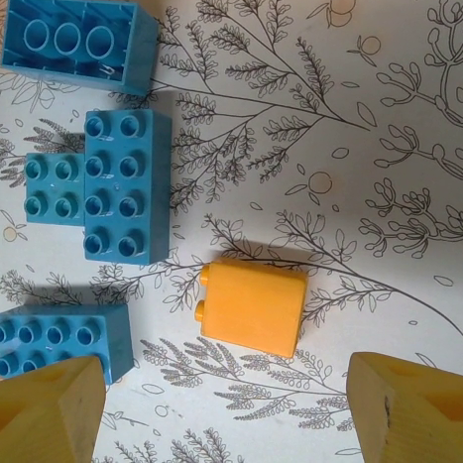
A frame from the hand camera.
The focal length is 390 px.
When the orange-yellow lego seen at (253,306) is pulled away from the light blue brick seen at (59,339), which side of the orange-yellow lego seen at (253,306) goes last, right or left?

left

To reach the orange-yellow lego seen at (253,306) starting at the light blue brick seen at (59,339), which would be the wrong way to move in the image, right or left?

left

